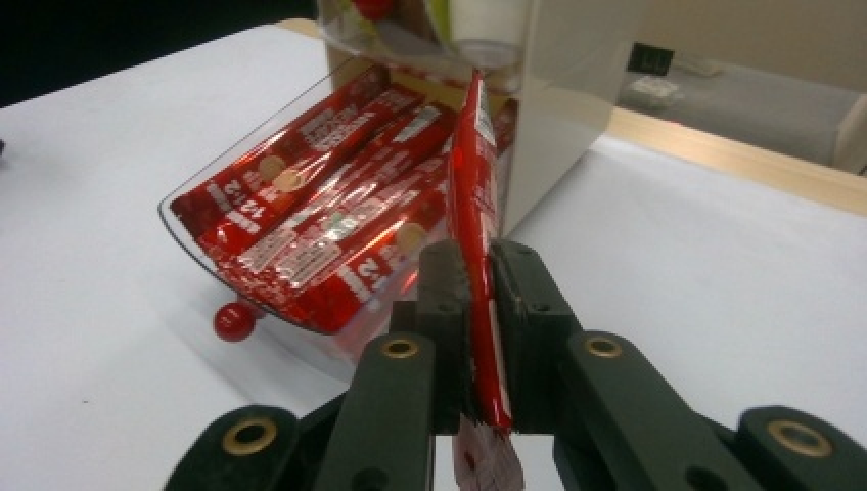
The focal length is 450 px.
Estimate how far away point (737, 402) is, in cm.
20.1
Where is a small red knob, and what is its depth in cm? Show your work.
Position in the image: (236, 316)
Edge pixels: (221, 308), (247, 334)
Apparent span = √((247 − 221)² + (334 − 308)²) = 37 px
Physical span ≈ 1.6 cm
Distance from the camera = focal length × physical span ÷ apparent span = 450 × 1.6 ÷ 37 = 19.5 cm
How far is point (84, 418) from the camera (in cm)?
19.5
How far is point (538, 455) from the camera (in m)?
0.184
